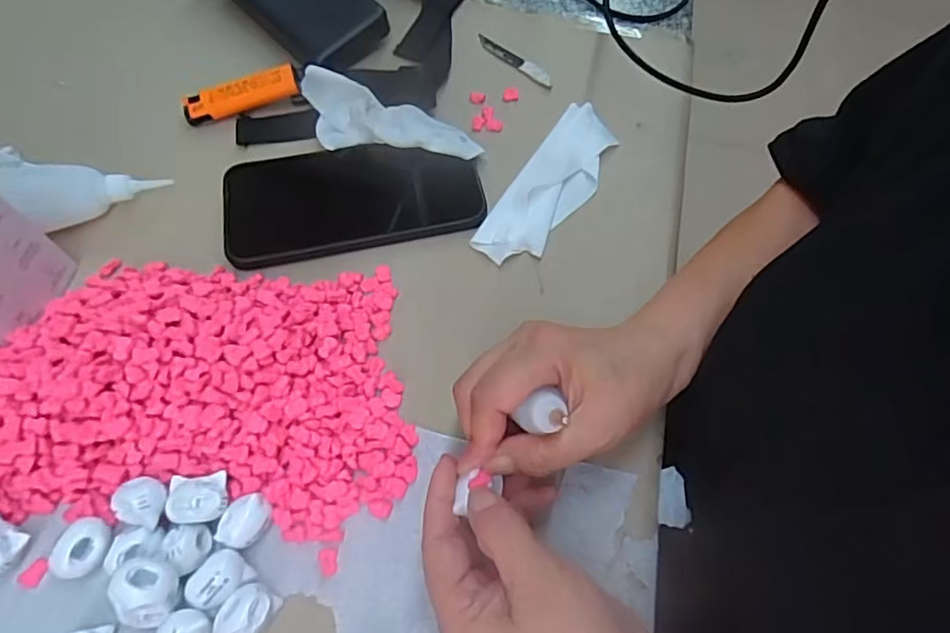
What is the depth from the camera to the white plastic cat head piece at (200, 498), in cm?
28.6
